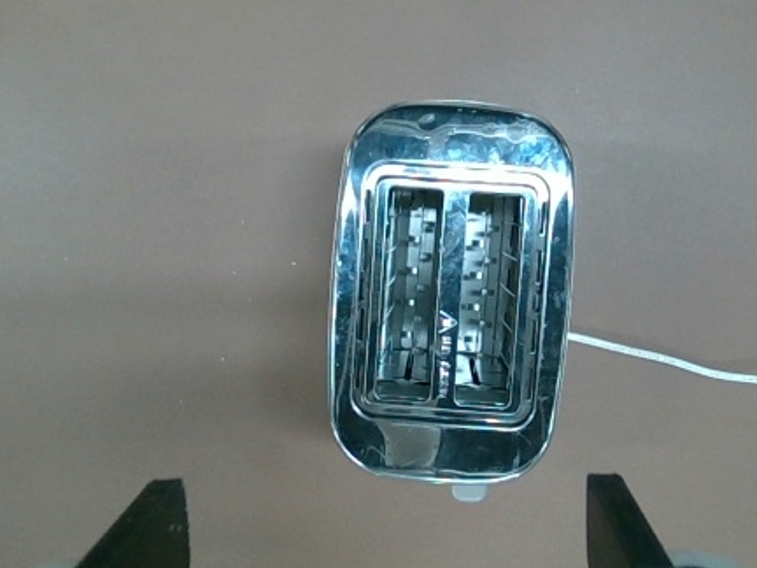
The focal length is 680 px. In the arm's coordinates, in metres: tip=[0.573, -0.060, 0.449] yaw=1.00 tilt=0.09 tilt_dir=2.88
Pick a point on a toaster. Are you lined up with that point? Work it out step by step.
Toaster: at (449, 290)
Going straight down, the gripper lands at: (423, 315)
Gap right in the image ≈ 0.017 m
Gap up in the image ≈ 0.019 m
Image right, in the arm's axes = (cos(yaw), sin(yaw)) = (cos(1.00), sin(1.00)) = (0.540, 0.841)
Image up, in the arm's axes = (-sin(yaw), cos(yaw)) = (-0.841, 0.540)
Move = gap right × image right + gap up × image up = 0.017 × (0.540, 0.841) + 0.019 × (-0.841, 0.540) = (-0.007, 0.025) m
Goal = tip + move = (0.573, -0.060) + (-0.007, 0.025) = (0.566, -0.035) m
Distance to move = √((-0.007)² + 0.025²) = 0.026 m
Lined up (within 0.02 m)? 0.026 ≥ 0.02, so no
